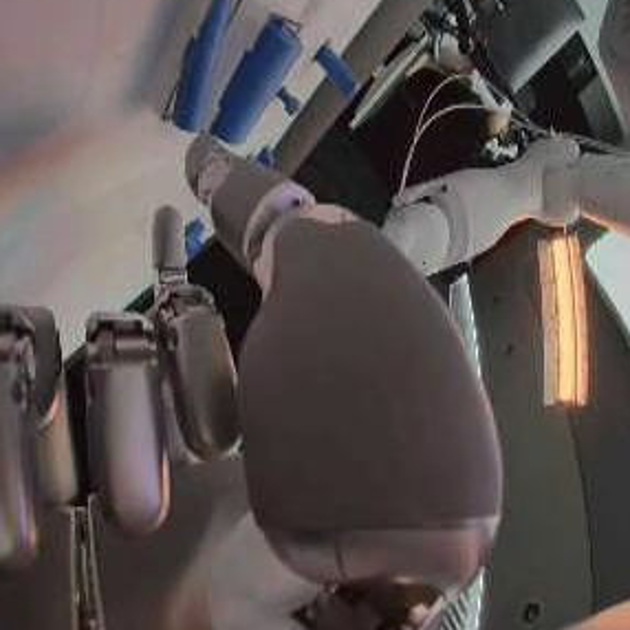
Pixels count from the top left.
Query: What's the camera depth reading for the surface at [9, 236], in centimetres?
Result: 7.8
Query: what's the real distance the surface at [9, 236] to the surface at [58, 73]
Use centimetres.
Result: 6.5
Query: With the surface at [78, 12] as zero, what's the depth of the surface at [9, 298], in centimetres?
Result: 5.2
Query: Estimate depth: the surface at [20, 230]. Use centimetres.
Result: 8.2
Query: How far does the camera sit from the surface at [7, 256], in centimetres?
Result: 8.3
